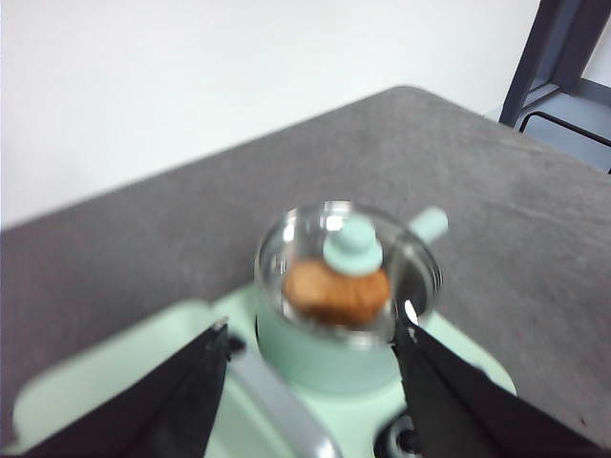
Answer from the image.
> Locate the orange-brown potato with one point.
[336, 293]
